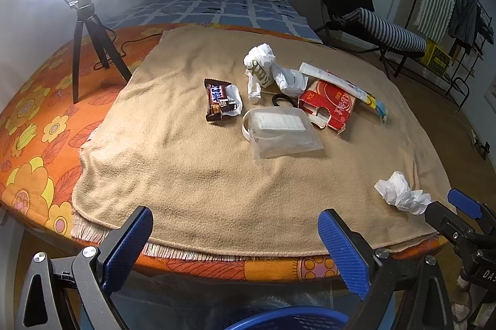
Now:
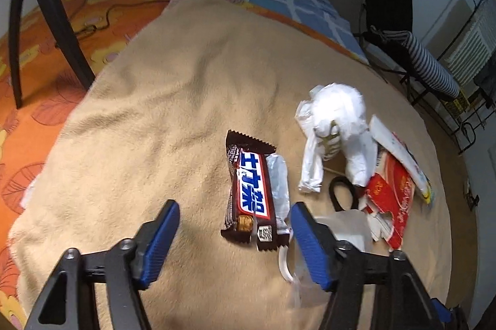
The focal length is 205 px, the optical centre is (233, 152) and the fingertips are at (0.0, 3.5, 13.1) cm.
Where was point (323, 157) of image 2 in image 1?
[260, 83]
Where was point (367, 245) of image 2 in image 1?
[306, 124]
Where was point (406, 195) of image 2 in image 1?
[343, 101]
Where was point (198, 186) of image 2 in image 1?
[193, 104]
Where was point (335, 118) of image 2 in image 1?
[254, 57]
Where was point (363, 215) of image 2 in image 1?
[300, 110]
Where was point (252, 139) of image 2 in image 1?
[217, 81]
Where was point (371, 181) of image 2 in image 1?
[304, 93]
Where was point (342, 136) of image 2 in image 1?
[260, 64]
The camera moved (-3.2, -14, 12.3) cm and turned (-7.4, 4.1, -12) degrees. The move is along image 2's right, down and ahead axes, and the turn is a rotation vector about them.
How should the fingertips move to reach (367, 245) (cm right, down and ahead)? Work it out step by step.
Match in image 1: (306, 124)
Lens distortion: too large to triangulate
Depth: about 14.0 cm
Right of the camera: about 12.1 cm
Down from the camera: about 8.4 cm
From the fingertips = (right, down, depth) - fingertips = (12.1, 8.4, 14.0) - (0.0, 3.5, 13.1) = (12.1, 4.9, 0.9) cm
Between the fingers? no
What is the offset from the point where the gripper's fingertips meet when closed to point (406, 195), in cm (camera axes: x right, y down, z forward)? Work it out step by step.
Match in image 1: (343, 101)
Lens distortion: too large to triangulate
Depth: about 18.3 cm
Right of the camera: about 21.7 cm
Down from the camera: about 5.4 cm
From the fingertips = (right, down, depth) - fingertips = (21.7, 5.4, 18.3) - (0.0, 3.5, 13.1) = (21.7, 1.9, 5.2) cm
Between the fingers? no
